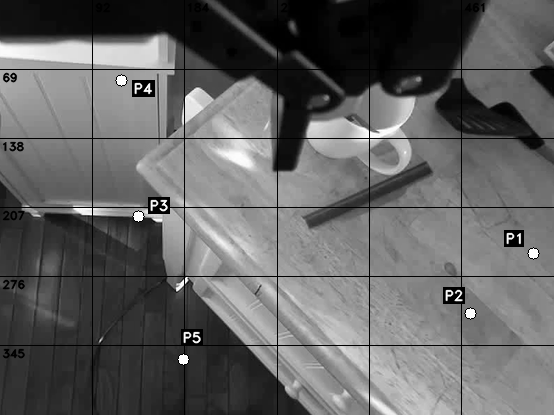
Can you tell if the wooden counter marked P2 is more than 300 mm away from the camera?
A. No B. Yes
B
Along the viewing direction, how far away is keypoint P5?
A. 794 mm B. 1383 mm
B
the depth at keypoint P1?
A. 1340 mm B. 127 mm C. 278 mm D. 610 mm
D
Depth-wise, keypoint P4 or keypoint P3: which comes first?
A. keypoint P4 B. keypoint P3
A
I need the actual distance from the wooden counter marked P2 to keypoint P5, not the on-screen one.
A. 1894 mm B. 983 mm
B
